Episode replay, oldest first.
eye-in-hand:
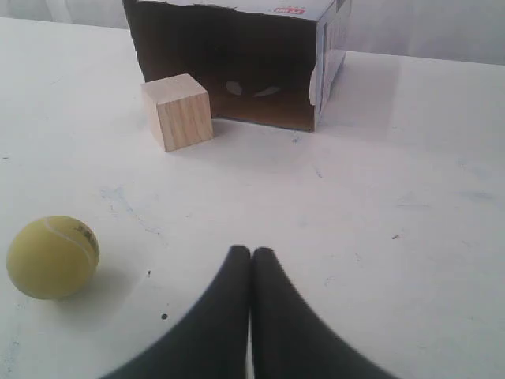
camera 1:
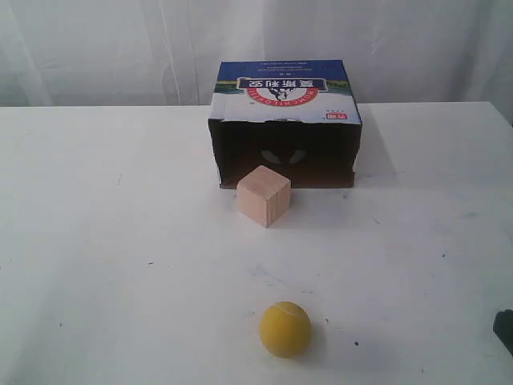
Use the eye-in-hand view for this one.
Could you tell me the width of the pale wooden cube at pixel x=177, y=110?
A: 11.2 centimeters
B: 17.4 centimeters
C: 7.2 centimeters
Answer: C: 7.2 centimeters
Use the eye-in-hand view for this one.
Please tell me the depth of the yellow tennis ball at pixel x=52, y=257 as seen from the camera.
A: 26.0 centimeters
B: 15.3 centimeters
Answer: A: 26.0 centimeters
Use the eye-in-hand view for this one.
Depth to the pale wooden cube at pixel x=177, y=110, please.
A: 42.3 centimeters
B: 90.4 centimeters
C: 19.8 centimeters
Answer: A: 42.3 centimeters
